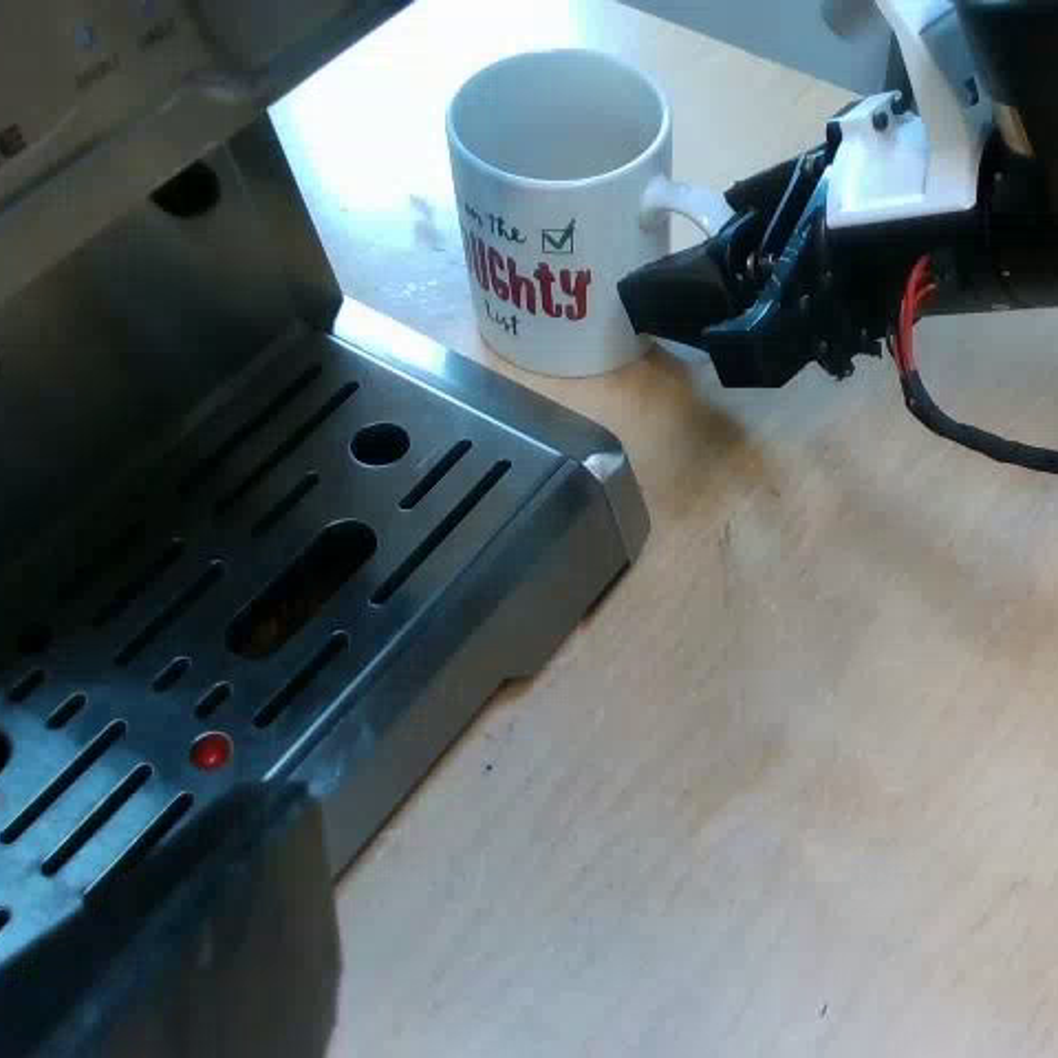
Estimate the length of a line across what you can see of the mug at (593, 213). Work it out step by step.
Real span ≈ 12.0 cm
Edges: (565, 48), (621, 368)
Span in the image = √((621 − 565)² + (368 − 48)²) = 325 px
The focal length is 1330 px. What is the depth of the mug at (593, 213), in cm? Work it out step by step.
Depth = focal length × real span ÷ span in the image = 1330 × 12.0 ÷ 325 = 49.1 cm
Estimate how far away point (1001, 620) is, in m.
0.467
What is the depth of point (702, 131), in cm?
62.9
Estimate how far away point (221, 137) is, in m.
0.251
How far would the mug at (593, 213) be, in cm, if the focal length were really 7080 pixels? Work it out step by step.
Depth = focal length × real span ÷ span in the image = 7080 × 12.0 ÷ 325 = 261.4 cm
